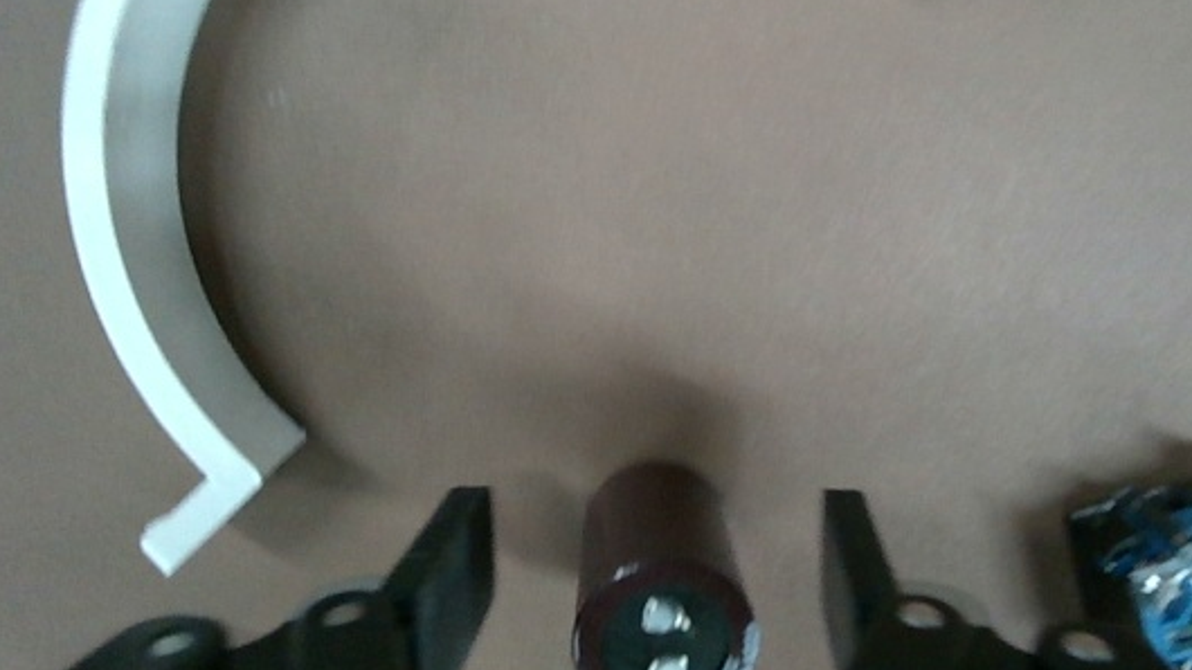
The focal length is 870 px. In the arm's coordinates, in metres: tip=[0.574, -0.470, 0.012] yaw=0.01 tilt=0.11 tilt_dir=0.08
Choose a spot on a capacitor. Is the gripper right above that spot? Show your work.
Capacitor: pixel (664, 635)
Where the gripper would land: (654, 564)
Offset right in the picture ≈ 0.000 m
Offset up in the picture ≈ 0.001 m
Picture right, in the arm's axes = (cos(yaw), sin(yaw)) = (cos(0.01), sin(0.01)) = (1.000, 0.010)
Picture up, in the arm's axes = (-sin(yaw), cos(yaw)) = (-0.010, 1.000)
Move = offset right × picture right + offset up × picture up = 0.000 × (1.000, 0.010) + 0.001 × (-0.010, 1.000) = (0.000, 0.001) m
Target = tip + move = (0.574, -0.470) + (0.000, 0.001) = (0.574, -0.469) m
Distance to move = √(0.000² + 0.001²) = 0.001 m
Lined up (within 0.02 m)? 0.001 < 0.02, so yes
